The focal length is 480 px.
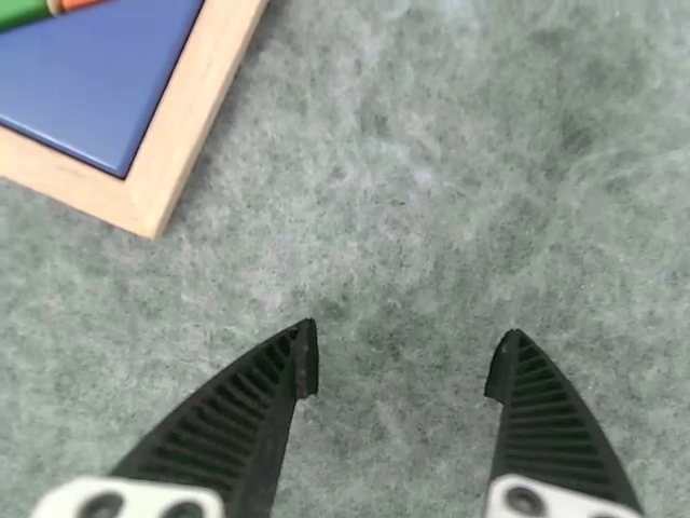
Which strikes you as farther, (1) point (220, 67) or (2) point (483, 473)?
(2) point (483, 473)

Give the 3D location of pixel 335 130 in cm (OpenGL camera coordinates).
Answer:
(-0.5, 3.3, -12.2)

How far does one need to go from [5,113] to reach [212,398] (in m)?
0.075

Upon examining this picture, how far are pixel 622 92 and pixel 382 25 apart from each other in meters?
0.068

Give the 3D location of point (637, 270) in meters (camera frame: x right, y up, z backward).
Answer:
(0.081, -0.003, -0.141)

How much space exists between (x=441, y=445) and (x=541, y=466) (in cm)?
6.4

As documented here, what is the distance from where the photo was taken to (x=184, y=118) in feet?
0.355

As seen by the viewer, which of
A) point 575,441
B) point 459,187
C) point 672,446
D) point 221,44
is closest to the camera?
point 575,441

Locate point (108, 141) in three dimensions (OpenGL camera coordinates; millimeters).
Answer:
(-54, 26, -107)

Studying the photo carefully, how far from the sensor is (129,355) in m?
0.124

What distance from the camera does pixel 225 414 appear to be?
0.306 feet

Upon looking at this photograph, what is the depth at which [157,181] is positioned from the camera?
10.9cm

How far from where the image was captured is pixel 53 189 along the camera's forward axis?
10.6 cm

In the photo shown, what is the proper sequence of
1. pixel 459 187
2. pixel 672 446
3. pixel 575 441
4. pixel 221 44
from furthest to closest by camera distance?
1. pixel 672 446
2. pixel 459 187
3. pixel 221 44
4. pixel 575 441

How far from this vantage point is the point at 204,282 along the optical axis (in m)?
0.124

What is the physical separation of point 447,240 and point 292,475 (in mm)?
77

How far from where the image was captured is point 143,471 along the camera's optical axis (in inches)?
3.07

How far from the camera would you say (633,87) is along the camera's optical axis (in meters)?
0.132

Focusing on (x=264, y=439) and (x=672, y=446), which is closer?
(x=264, y=439)

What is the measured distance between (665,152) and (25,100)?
16.0 cm

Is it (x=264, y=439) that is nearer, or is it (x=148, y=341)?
(x=264, y=439)

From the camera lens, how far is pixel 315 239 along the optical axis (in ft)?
0.414

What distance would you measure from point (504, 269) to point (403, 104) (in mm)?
52
